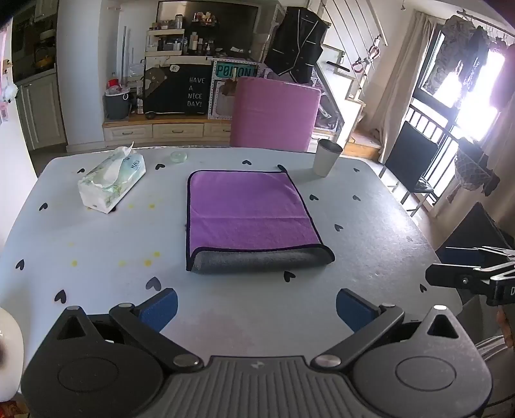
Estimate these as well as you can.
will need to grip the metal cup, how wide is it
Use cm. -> 6.8
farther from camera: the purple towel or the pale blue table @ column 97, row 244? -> purple towel
